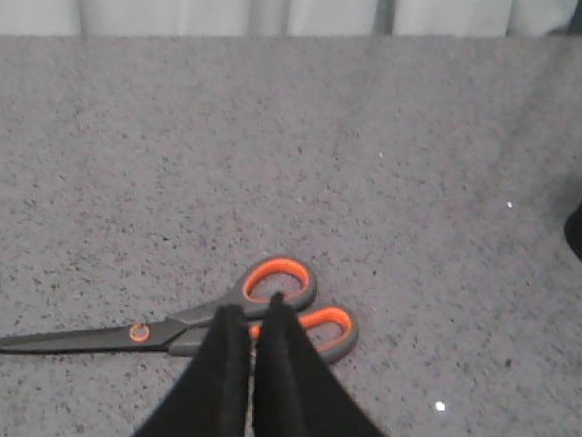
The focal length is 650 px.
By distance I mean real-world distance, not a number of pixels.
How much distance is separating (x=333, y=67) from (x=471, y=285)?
259 millimetres

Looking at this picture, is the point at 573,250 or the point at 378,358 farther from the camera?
the point at 573,250

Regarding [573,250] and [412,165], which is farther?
[412,165]

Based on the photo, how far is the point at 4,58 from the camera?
526mm

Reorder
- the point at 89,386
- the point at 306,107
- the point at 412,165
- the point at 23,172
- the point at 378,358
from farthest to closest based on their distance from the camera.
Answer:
the point at 306,107, the point at 412,165, the point at 23,172, the point at 378,358, the point at 89,386

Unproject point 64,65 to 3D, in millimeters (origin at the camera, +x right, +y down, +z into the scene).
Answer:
(-191, -129, 533)

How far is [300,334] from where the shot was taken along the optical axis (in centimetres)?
10.1

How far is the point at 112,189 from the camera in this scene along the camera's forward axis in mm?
434

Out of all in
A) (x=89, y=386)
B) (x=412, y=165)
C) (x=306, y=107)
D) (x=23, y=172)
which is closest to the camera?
(x=89, y=386)

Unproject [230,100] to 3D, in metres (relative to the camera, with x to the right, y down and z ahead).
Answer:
(-0.050, -0.097, 0.530)

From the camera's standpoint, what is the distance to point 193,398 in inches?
3.25

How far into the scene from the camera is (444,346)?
38.4 cm

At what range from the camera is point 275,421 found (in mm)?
91

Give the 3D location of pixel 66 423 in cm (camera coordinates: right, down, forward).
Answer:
(-10.7, 9.7, 31.6)

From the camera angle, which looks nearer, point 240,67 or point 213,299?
point 213,299

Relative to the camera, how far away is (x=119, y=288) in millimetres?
377

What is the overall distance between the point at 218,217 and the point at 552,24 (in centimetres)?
51.2

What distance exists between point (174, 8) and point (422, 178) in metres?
0.279

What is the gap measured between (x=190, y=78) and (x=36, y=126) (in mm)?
138

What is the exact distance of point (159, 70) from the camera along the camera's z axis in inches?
21.62

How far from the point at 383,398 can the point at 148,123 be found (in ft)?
0.878

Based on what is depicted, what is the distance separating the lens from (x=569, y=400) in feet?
1.215

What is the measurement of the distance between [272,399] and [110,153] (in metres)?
0.395
